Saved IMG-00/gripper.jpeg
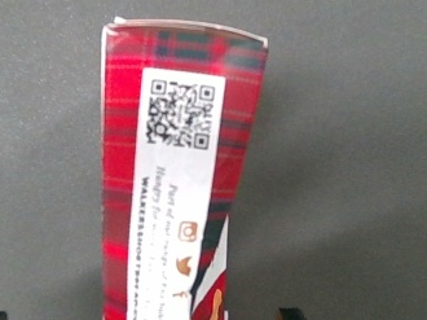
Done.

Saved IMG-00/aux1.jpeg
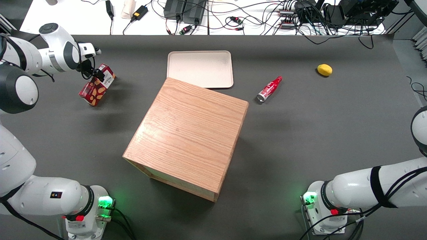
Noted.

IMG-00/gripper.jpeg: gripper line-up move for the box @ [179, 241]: 1.3 cm to the right; 4.0 cm up
